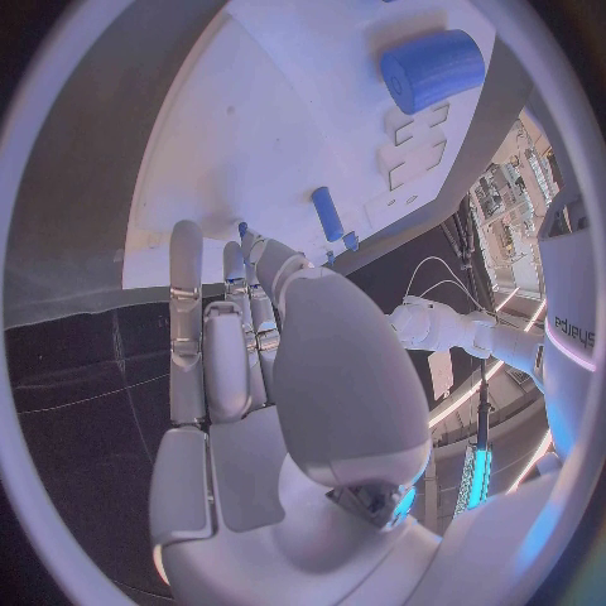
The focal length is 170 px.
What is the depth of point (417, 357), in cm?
96.4
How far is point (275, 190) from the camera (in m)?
0.135
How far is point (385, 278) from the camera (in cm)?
72.1
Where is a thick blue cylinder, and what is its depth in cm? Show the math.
Position in the image: (325, 207)
Opposite edges: (318, 188), (337, 239)
Size in the image = sqrt((337 - 318)**2 + (239 - 188)**2) = 54 px
Actual size ~ 4.1 cm
Depth = focal length * actual size / size in the image = 170 * 4.1 / 54 = 12.9 cm
